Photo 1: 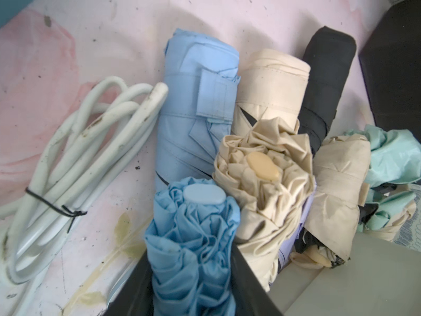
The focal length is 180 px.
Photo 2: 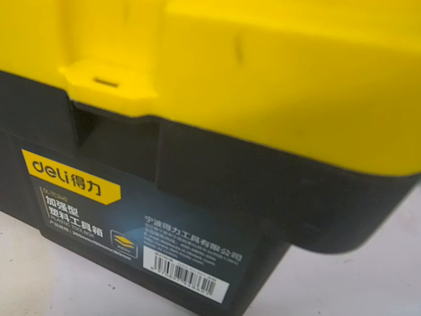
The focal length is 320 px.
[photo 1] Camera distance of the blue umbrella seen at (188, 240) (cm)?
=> 7.2 cm.
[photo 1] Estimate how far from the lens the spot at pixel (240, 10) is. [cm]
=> 18.1 cm.
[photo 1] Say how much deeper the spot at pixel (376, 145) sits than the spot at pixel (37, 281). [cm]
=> 14.9 cm.
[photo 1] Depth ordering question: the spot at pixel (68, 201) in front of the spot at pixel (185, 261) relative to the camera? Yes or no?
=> No.
